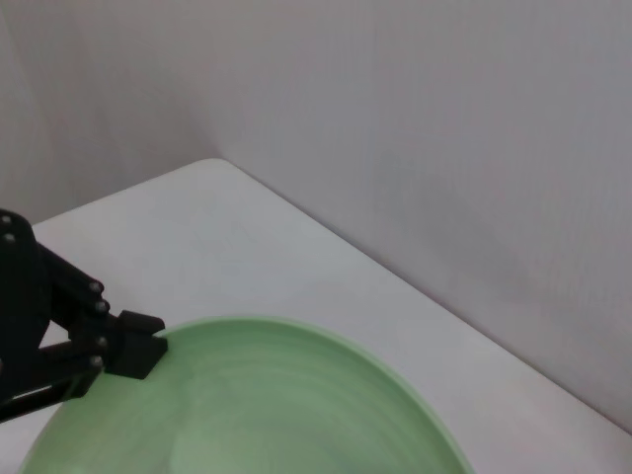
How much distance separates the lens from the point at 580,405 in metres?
0.470

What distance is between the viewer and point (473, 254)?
1.639 ft

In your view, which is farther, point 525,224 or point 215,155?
point 215,155

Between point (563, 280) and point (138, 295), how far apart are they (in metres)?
0.378

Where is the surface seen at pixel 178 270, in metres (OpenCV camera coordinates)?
(-0.146, 0.032, 0.604)

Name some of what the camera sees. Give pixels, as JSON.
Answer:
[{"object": "plate", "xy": [268, 405]}]

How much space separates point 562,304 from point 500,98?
0.162 metres

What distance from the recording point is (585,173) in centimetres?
38.9

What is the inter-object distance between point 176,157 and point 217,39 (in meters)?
0.263

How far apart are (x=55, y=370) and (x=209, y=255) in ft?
1.228

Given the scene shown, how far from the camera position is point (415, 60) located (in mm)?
455

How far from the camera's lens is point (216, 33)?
2.076ft

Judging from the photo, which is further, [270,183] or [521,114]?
[270,183]

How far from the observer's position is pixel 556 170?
405 mm

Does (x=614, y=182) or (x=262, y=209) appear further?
(x=262, y=209)

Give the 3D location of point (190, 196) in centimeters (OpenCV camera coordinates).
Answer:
(-15.8, -5.1, 71.4)

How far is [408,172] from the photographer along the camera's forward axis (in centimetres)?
51.5

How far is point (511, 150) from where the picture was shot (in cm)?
42.5
